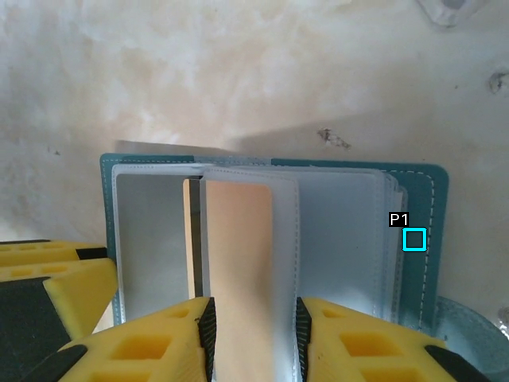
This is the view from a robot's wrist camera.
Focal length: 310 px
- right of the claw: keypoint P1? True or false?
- true
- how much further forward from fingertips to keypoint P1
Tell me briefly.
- Keypoint P1 is 0.7 in ahead.
